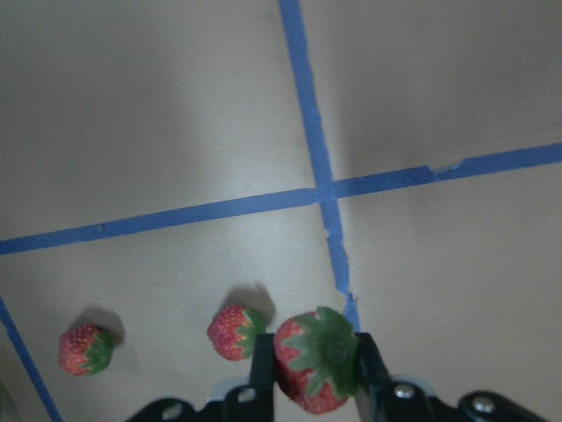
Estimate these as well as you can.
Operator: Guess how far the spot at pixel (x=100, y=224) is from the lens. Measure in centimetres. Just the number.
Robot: 24.5
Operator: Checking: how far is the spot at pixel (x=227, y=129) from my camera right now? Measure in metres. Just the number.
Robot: 0.215
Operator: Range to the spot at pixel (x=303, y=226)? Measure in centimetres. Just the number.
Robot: 22.8
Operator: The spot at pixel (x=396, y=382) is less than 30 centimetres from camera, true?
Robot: Yes.
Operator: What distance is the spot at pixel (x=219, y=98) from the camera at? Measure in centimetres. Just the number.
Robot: 21.0
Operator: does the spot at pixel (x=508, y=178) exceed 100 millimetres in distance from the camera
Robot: Yes.
